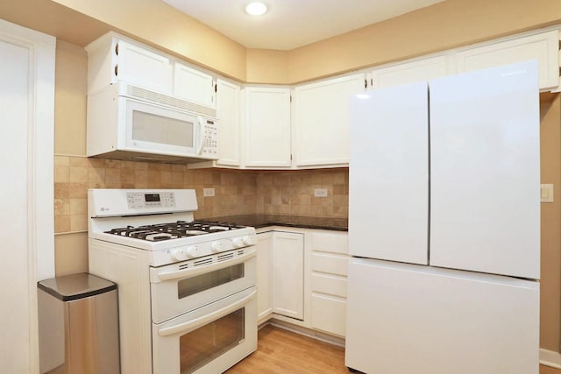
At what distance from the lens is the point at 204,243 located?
165 centimetres

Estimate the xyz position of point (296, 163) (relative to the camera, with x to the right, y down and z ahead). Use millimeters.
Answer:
(142, -207, 2588)

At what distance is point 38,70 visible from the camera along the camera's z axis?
169 cm

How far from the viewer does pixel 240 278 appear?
6.33 feet

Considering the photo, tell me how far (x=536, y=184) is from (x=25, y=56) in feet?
8.93

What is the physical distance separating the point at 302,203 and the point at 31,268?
2100mm

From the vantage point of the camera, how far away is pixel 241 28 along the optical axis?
2.24 meters

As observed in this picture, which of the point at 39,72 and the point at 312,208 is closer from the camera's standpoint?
the point at 39,72

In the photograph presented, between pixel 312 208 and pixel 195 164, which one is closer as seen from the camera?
pixel 195 164

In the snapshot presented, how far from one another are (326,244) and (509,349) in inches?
44.6

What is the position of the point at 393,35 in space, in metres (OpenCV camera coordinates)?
(0.81, -1.09, 2.12)

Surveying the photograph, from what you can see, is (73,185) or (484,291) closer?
(484,291)

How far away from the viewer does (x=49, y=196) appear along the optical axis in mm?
1714

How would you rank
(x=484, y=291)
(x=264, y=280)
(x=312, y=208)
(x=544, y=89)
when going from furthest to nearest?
1. (x=312, y=208)
2. (x=264, y=280)
3. (x=544, y=89)
4. (x=484, y=291)

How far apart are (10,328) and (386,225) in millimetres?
2149

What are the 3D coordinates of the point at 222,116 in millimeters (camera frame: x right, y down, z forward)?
(-472, -568, 2395)

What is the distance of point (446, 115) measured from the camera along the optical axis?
1.54 m

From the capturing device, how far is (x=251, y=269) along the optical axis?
201cm

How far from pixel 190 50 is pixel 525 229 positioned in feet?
7.28

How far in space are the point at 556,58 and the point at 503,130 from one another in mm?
748

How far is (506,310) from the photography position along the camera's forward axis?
140cm

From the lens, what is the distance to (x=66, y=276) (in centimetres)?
176

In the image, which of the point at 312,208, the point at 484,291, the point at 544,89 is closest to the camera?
the point at 484,291
